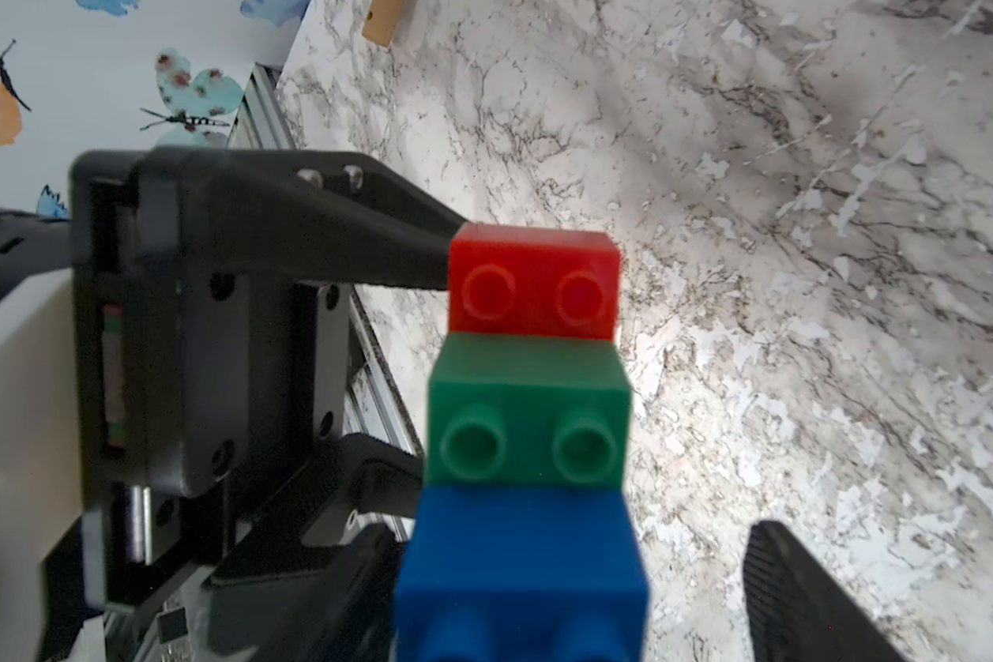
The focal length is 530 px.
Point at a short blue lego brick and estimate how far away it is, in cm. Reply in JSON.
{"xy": [524, 582], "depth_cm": 6.7}
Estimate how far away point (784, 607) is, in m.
0.082
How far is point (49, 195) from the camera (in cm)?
60.2
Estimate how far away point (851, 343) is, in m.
0.212
